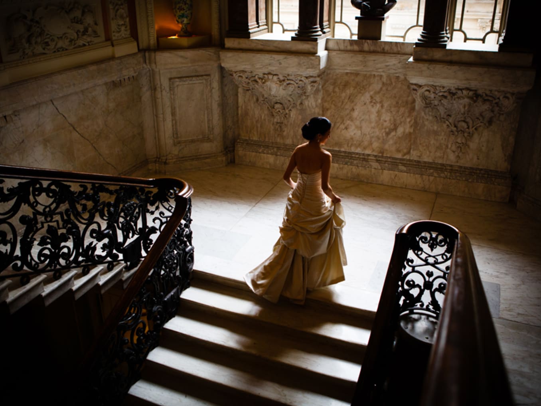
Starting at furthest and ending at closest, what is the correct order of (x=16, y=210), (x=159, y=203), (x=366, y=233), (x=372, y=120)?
1. (x=372, y=120)
2. (x=366, y=233)
3. (x=159, y=203)
4. (x=16, y=210)

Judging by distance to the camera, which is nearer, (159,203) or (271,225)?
(159,203)

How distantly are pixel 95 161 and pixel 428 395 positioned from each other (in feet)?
19.6

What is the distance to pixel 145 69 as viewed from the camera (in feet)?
22.8

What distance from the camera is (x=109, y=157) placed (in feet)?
21.7

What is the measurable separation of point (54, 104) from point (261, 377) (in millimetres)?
3732

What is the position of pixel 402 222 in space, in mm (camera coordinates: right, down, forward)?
(1593, 232, 6017)

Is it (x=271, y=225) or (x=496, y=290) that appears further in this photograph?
(x=271, y=225)

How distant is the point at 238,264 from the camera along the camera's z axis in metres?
5.16

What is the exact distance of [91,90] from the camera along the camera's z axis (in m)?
6.12

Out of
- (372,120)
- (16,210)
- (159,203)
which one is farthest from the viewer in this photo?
(372,120)

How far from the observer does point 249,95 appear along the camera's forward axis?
746cm

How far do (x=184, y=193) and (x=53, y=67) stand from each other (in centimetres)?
244

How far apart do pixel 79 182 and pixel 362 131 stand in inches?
164

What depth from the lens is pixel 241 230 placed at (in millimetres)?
5864

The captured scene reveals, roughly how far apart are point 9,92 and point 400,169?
4.85 meters

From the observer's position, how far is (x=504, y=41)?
5.74 metres

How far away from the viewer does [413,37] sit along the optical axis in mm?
6780

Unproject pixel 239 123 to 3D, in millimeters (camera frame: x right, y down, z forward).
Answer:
(-482, -1224, 7719)

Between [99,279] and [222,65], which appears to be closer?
[99,279]

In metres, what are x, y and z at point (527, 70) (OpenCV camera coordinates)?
(2.90, -1.50, 5.63)

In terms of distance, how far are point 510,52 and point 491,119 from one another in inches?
32.8

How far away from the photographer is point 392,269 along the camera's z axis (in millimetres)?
3167
